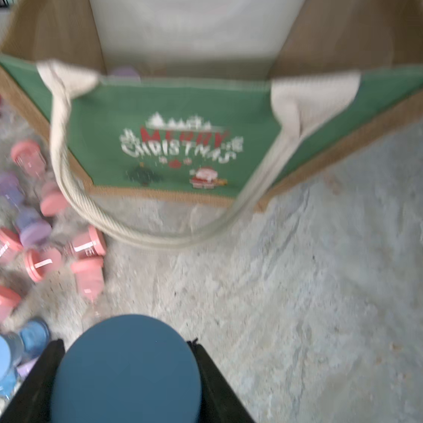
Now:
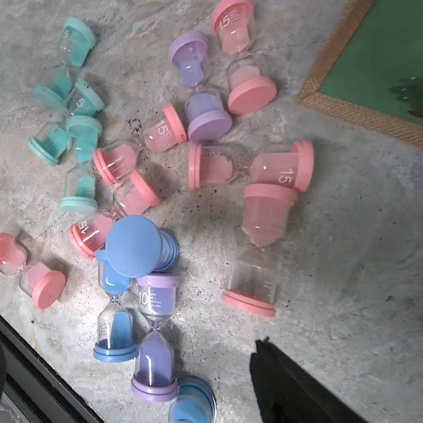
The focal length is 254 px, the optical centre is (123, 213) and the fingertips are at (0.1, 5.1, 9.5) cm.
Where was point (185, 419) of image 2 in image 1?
out of view
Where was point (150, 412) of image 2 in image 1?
out of view
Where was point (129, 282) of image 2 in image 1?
[14, 377]
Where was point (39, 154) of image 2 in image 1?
out of view
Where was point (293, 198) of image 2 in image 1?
[100, 261]
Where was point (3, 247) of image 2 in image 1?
out of view
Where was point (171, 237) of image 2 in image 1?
[39, 322]
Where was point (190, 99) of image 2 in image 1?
[15, 218]
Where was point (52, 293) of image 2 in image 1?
out of view
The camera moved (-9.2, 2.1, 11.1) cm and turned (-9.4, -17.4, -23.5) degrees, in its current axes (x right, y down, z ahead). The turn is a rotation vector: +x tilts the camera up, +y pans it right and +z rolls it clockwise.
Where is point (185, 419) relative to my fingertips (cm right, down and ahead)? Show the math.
Match in image 1: out of view, so can't triangulate
Depth by eye ≈ 21.5 cm
Right of the camera ≈ 5.2 cm
Down from the camera ≈ 16.3 cm
From the fingertips = (right, down, depth) - fingertips = (5.2, 16.3, 21.5) - (0.1, 5.1, 9.5) = (5.1, 11.2, 12.0) cm
Between the fingers? no
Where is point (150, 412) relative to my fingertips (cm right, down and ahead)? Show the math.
Match in image 1: out of view, so can't triangulate
Depth by eye ≈ 26.1 cm
Right of the camera ≈ 2.8 cm
Down from the camera ≈ 19.1 cm
From the fingertips = (right, down, depth) - fingertips = (2.8, 19.1, 26.1) - (0.1, 5.1, 9.5) = (2.7, 14.0, 16.6) cm
Between the fingers? no
